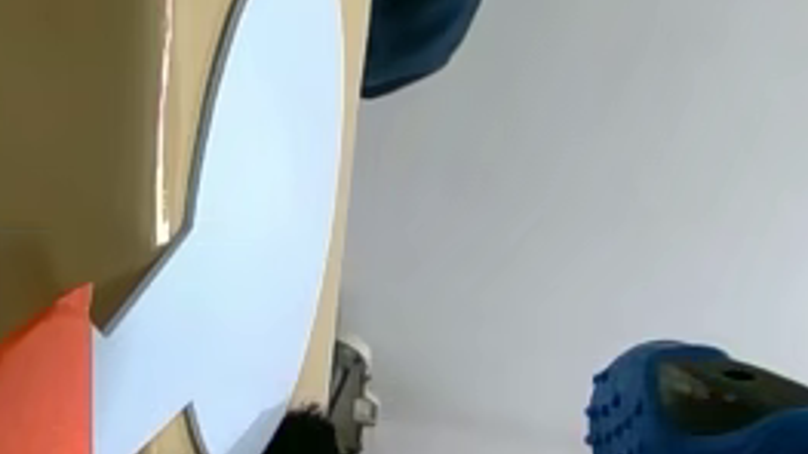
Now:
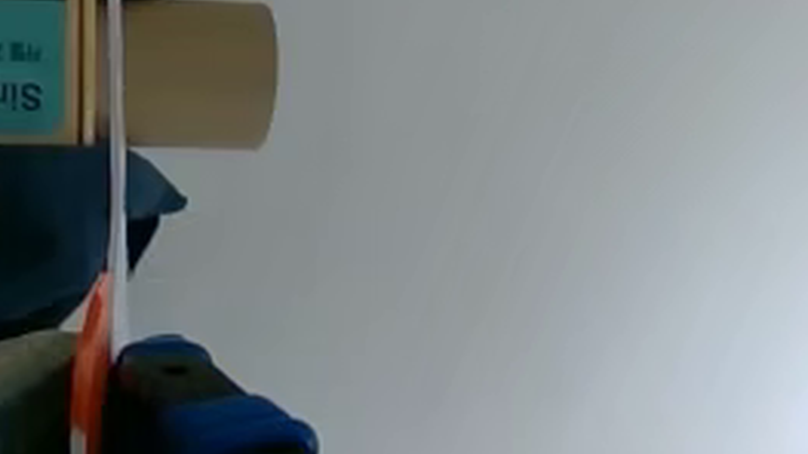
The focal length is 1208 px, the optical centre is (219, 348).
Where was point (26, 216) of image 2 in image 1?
out of view
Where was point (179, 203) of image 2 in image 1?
out of view
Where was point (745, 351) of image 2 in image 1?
out of view
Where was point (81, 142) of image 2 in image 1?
out of view
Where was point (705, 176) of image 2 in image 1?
out of view
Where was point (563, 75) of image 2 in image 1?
out of view
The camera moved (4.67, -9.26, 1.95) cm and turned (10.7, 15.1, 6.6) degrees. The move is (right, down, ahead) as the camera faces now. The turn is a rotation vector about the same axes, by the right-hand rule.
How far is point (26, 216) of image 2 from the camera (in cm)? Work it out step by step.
In image 1: out of view, so can't triangulate
Depth by eye ~ 56.7 cm
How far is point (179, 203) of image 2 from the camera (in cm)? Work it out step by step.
In image 1: out of view, so can't triangulate
Depth by eye ~ 73.7 cm
